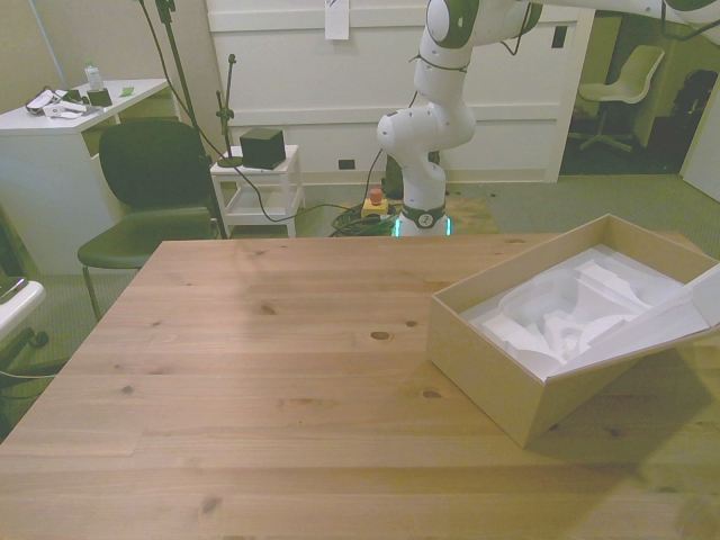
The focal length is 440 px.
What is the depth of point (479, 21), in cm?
74.3
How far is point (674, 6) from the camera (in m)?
0.48
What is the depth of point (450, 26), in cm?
74.4
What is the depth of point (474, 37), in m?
0.77
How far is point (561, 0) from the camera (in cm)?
63.2
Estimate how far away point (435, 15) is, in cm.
75.5
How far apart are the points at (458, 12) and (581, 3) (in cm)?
18.6
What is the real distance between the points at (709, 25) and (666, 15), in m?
0.14
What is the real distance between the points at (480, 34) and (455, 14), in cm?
6.5
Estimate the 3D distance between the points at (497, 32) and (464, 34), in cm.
7.0
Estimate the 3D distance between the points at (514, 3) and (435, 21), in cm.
13.2
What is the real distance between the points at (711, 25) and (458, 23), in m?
0.37
